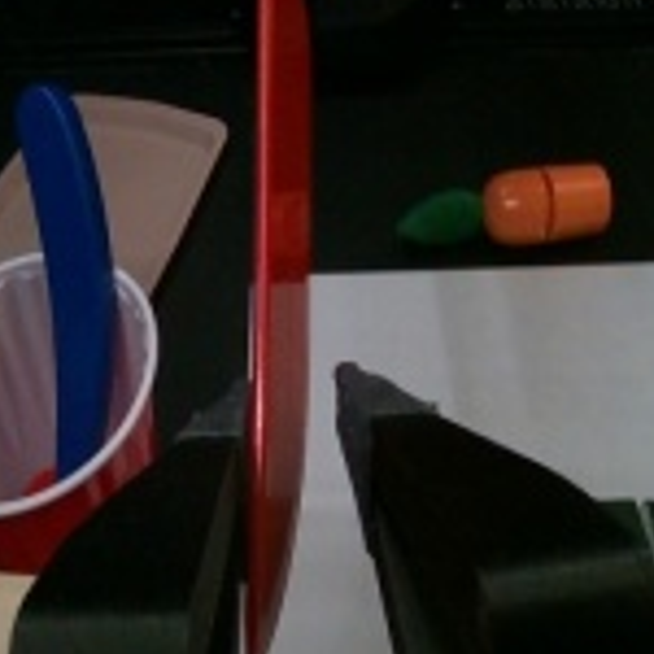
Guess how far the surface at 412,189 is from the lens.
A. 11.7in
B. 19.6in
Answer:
B
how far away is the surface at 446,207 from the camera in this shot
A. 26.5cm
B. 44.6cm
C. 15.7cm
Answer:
B
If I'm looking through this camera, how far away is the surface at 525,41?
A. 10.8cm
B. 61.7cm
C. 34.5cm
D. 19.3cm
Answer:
B
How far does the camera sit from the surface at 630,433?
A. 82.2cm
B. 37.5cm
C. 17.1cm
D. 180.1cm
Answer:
B
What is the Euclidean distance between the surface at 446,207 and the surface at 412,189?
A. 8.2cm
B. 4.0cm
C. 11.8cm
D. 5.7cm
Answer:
D
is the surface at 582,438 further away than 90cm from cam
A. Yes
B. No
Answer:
B
